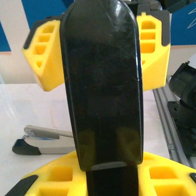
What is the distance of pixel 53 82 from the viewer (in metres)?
0.133

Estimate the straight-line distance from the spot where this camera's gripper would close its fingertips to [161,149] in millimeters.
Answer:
289

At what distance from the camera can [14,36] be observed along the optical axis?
0.684m

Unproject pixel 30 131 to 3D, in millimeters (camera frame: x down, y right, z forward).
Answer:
(82, -163, 404)

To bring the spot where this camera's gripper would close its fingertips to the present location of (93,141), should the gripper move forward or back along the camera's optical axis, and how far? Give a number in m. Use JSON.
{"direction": "back", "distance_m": 0.032}

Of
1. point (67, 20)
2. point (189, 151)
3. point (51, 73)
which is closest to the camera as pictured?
point (67, 20)

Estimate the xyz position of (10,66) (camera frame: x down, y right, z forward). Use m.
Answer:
(-0.144, -0.394, 0.759)

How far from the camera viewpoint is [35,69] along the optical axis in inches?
4.74

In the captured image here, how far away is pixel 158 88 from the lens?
0.567 metres

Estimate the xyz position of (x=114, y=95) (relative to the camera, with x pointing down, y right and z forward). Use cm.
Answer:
(-0.1, 0.6, 5.7)

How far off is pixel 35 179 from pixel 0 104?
1.991ft

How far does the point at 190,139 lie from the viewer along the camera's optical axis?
34.1cm

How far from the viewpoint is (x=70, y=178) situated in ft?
0.240

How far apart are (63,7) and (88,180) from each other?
0.658 m

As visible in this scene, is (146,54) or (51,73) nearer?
(146,54)

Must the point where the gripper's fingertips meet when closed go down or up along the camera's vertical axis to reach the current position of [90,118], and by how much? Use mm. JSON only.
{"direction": "up", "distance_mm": 27}

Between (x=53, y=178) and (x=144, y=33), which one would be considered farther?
(x=144, y=33)

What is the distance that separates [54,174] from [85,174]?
0.043 ft

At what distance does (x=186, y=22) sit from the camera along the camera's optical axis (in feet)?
1.776

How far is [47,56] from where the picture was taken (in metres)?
0.124

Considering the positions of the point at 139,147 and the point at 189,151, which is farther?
the point at 189,151

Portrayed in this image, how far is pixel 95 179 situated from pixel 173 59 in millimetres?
656

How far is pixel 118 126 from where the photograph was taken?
6.0 cm

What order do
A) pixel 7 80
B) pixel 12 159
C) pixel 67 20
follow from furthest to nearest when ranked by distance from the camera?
pixel 7 80 → pixel 12 159 → pixel 67 20

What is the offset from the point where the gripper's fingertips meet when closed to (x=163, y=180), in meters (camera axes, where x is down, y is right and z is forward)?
(-0.004, 0.015, -0.036)

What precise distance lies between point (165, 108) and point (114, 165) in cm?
44.4

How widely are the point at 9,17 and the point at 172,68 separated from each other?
0.676m
